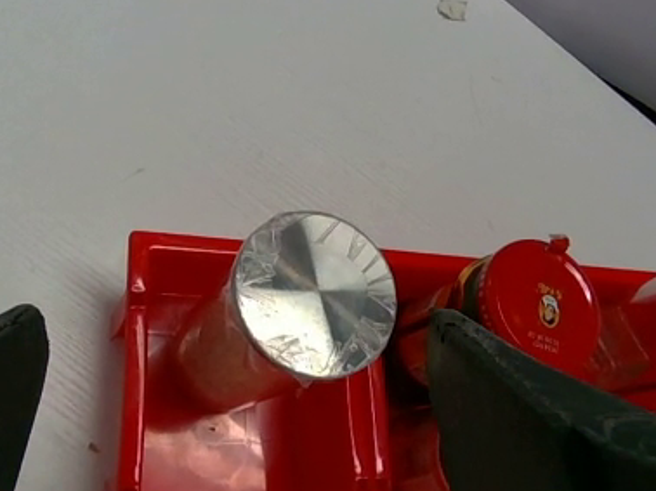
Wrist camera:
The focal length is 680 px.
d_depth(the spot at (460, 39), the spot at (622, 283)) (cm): 13.3
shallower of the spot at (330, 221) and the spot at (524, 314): spot at (330, 221)
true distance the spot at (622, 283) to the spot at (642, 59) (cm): 28.3
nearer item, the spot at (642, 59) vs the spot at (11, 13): spot at (11, 13)
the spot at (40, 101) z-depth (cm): 40.8
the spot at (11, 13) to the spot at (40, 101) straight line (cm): 6.7
